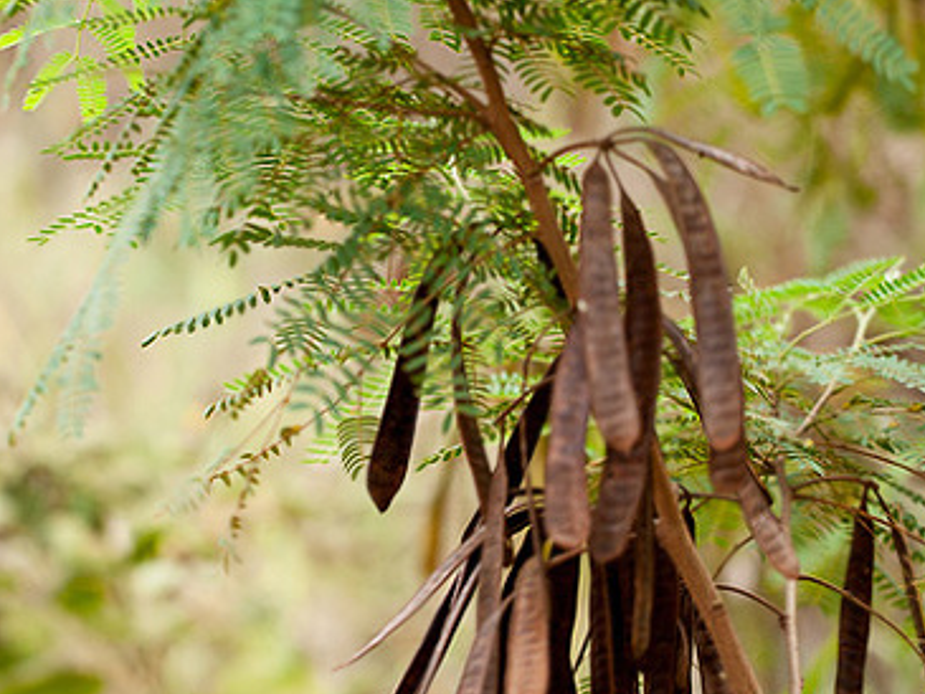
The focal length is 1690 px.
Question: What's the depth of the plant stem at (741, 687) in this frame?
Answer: 66 cm

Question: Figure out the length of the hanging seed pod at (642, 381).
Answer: 13 cm

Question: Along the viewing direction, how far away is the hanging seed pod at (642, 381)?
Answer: 60 cm

